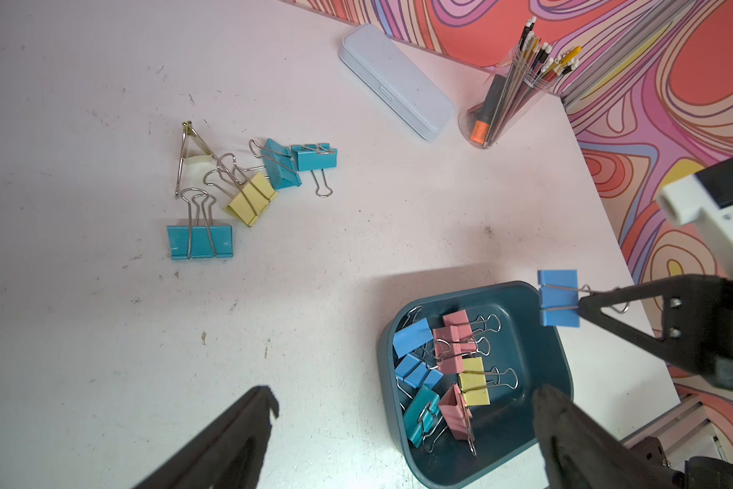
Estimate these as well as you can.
Suppose the lens faces north horizontally: is the teal binder clip at x=195, y=242 more to the west or east of the image centre?
Options: west | east
west
To push the yellow clip at x=473, y=380 toward the gripper, which side of it should your hand go on, left or right, as seen from the camera?
Options: left | right
right
Of the teal binder clip at x=195, y=242 or the yellow clip at x=473, y=380, which one would someone be wrong to call the one on the left in this photo?
Options: the yellow clip | the teal binder clip
the yellow clip
